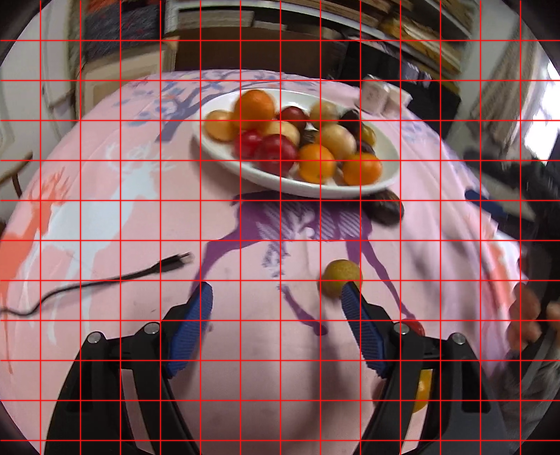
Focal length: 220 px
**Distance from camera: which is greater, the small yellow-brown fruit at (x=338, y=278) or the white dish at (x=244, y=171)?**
That would be the white dish.

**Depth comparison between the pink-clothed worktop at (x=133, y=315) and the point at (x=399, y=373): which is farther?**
The pink-clothed worktop at (x=133, y=315) sits farther back.

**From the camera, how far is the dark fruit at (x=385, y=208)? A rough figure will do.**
The camera is 0.19 meters from the dark fruit at (x=385, y=208).

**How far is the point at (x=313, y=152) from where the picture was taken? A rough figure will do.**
That's 0.18 meters.

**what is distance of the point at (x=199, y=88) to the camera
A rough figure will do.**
Roughly 0.35 meters from the viewpoint.

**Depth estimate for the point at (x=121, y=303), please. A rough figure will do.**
The depth is 0.11 meters.

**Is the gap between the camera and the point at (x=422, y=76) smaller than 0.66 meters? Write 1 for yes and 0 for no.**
0

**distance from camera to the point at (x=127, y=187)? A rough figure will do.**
Depth: 0.17 meters.

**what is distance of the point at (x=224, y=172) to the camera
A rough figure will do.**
Maybe 0.21 meters.

